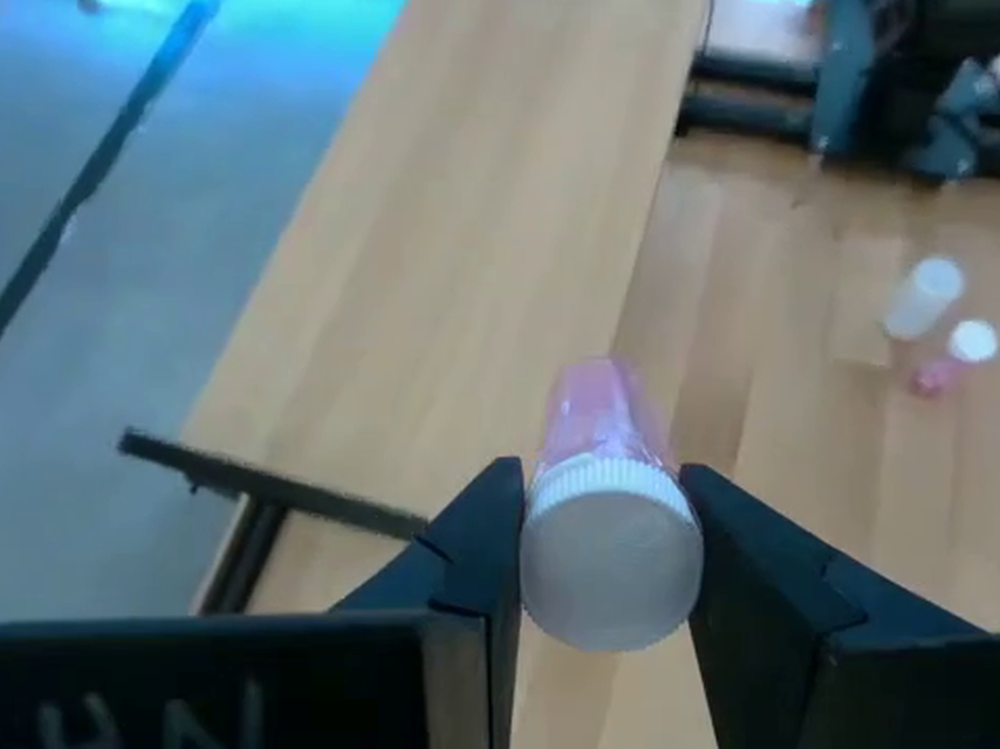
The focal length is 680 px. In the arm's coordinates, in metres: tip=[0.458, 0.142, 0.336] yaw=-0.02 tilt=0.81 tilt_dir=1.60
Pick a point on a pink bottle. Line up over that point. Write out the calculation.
Pink bottle: at (598, 489)
Where the gripper would land: (612, 497)
Gap right in the image ~ -0.003 m
Gap up in the image ~ -0.006 m
Image right, in the arm's axes = (cos(yaw), sin(yaw)) = (cos(-0.02), sin(-0.02)) = (1.000, -0.020)
Image up, in the arm's axes = (-sin(yaw), cos(yaw)) = (0.020, 1.000)
Move = gap right * image right + gap up * image up = -0.003 * (1.000, -0.020) + (-0.006) * (0.020, 1.000) = (-0.003, -0.006) m
Target = tip + move = (0.458, 0.142) + (-0.003, -0.006) = (0.455, 0.136) m
Distance to move = sqrt((-0.003)**2 + (-0.006)**2) = 0.007 m
Lined up already (within 0.02 m)? 0.007 < 0.02, so yes
